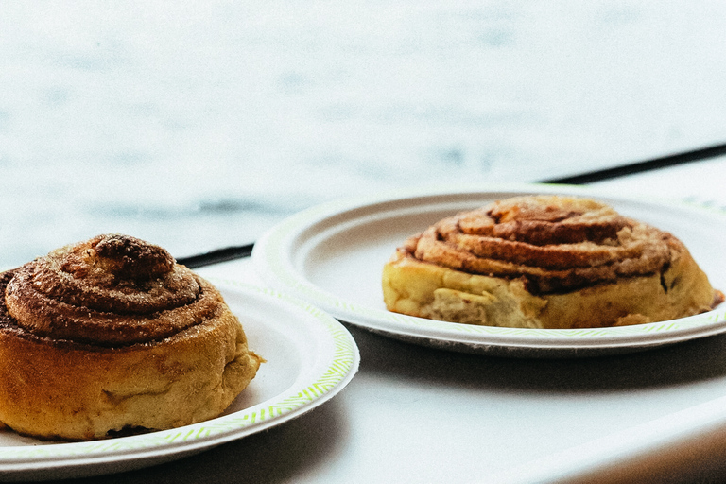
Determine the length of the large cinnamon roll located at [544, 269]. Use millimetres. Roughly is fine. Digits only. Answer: 117
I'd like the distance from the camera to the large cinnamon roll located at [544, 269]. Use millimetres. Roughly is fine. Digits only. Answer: 443
